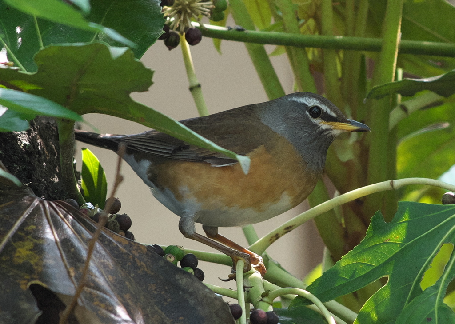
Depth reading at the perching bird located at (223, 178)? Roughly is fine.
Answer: 17in
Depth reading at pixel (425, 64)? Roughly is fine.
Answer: 19in
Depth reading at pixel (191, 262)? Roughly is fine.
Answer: 14in
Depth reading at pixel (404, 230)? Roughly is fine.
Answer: 14in
